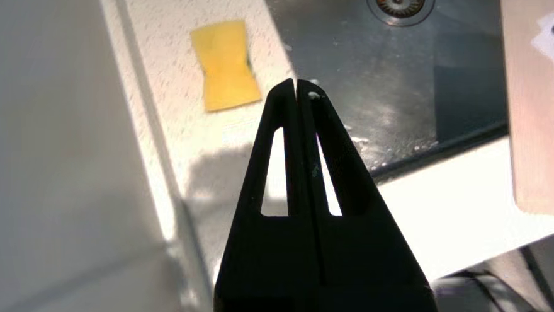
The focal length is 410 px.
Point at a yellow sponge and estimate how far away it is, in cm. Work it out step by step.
Position in the image: (219, 39)
Opposite edges: (215, 24), (234, 106)
Size in pixels = √((234 - 215)² + (106 - 24)²) = 84 px
True size ≈ 8.9 cm
Depth = focal length · true size / size in pixels = 410 · 8.9 / 84 = 43.4 cm
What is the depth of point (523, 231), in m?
0.385
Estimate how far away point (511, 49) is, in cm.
42.9
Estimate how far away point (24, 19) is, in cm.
25.3
